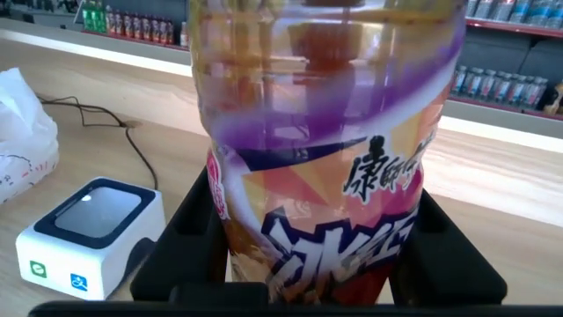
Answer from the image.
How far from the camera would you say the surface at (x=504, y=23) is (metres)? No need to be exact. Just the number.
1.49

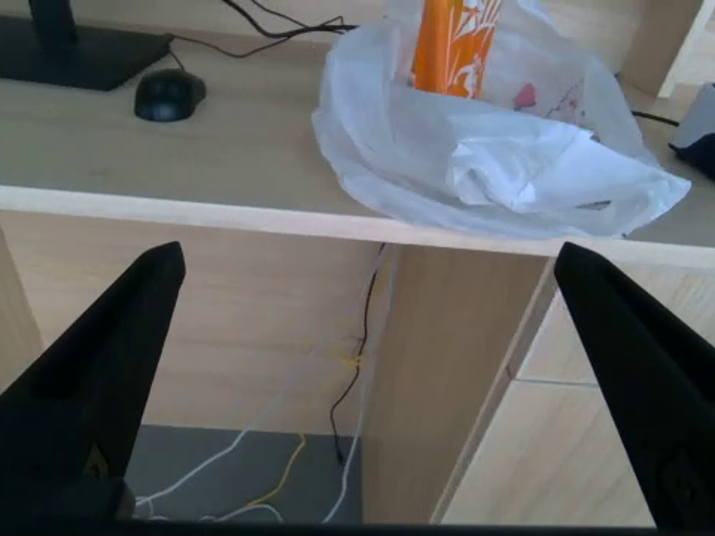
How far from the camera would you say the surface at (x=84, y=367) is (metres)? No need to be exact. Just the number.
0.08

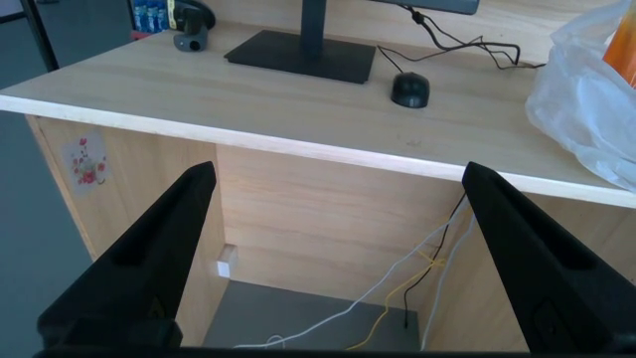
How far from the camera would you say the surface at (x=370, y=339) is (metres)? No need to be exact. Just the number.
1.08

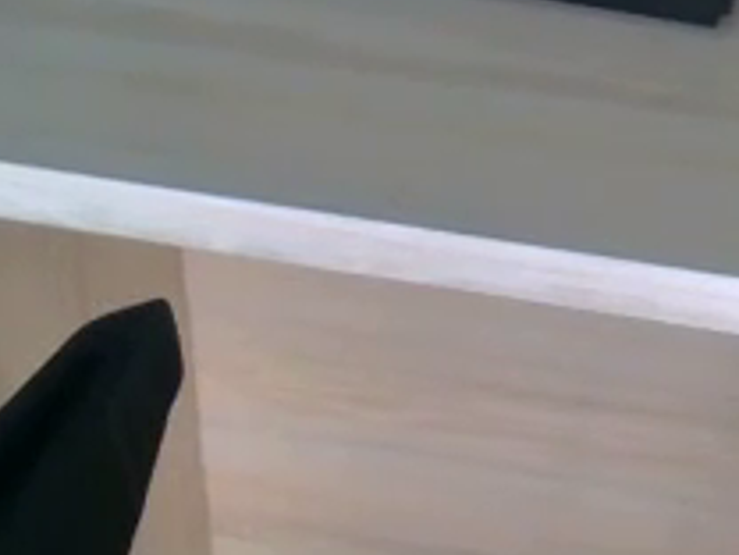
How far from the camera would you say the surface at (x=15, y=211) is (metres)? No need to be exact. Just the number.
0.38

